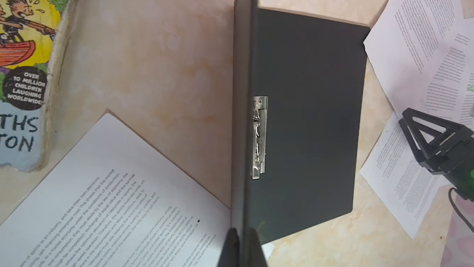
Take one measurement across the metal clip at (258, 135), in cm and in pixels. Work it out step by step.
Real size ≈ 10.5 cm
Opposite edges: (257, 179), (260, 96)
Size in the image = √((260 − 257)² + (179 − 96)²) = 83 px
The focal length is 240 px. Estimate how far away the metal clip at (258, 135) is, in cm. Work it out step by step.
Distance = focal length × real size ÷ size in the image = 240 × 10.5 ÷ 83 = 30.4 cm
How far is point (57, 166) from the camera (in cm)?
22.3
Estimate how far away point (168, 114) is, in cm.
26.4
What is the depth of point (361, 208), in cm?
45.5
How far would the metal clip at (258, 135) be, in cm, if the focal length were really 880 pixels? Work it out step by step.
Distance = focal length × real size ÷ size in the image = 880 × 10.5 ÷ 83 = 111.3 cm
